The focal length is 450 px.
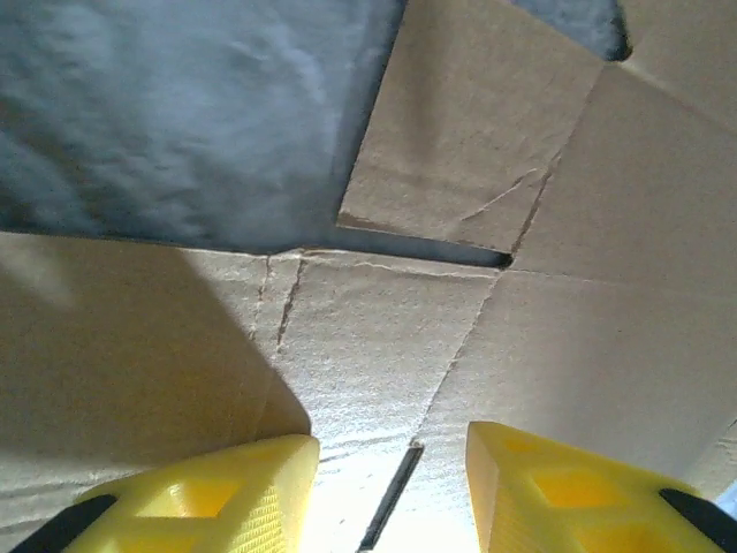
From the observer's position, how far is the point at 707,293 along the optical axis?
13.1cm

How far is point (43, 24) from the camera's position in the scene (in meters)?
0.041

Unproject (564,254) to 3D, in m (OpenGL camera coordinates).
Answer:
(0.039, 0.005, -0.092)

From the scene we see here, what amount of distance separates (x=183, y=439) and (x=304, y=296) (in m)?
0.032

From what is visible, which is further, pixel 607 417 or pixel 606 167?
pixel 607 417

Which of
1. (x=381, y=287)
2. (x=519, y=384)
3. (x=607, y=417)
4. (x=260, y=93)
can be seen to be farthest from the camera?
(x=607, y=417)

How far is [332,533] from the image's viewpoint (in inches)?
4.30

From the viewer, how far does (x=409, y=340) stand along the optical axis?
0.085m

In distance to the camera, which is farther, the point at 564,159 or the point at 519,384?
the point at 519,384

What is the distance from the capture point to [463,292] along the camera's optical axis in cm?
8.4

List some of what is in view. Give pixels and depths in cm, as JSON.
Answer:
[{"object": "cardboard", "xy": [484, 333], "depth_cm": 9.4}]

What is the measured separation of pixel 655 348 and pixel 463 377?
7.5cm

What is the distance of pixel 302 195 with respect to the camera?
6.2 cm

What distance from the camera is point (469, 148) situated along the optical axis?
0.068 metres

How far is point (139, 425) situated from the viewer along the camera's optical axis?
7.0cm

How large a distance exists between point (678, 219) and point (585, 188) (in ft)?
0.123

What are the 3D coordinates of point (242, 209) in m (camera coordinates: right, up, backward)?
(-0.017, 0.009, -0.059)
